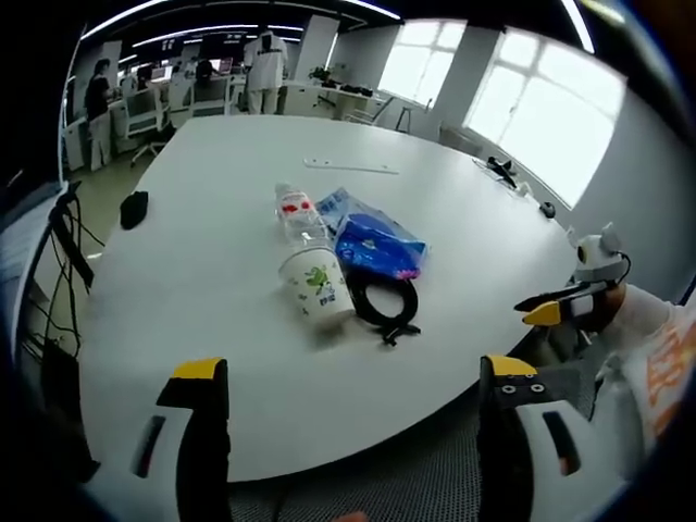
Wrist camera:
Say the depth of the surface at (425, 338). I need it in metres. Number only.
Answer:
0.289
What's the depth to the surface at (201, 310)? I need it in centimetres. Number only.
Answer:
22.6
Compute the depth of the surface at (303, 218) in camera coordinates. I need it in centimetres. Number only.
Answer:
31.1
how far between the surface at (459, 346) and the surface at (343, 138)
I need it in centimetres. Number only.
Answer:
79.7
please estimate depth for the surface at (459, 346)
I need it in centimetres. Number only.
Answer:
29.2
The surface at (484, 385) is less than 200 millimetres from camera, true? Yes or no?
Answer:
Yes.
